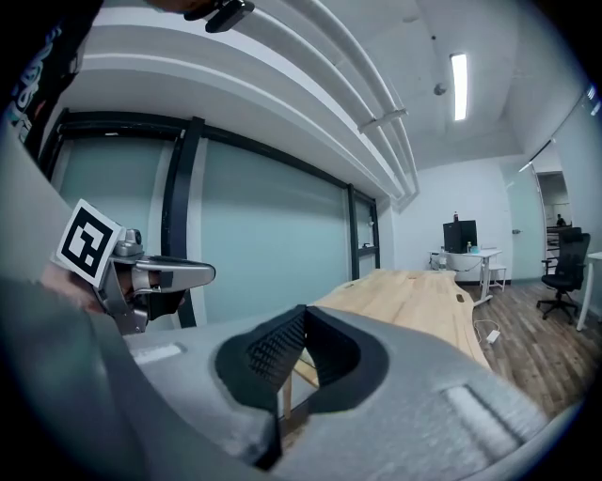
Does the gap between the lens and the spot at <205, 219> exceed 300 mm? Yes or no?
yes
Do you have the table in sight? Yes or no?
yes
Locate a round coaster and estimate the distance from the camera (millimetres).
not in view
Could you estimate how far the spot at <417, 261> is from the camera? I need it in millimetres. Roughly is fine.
2643
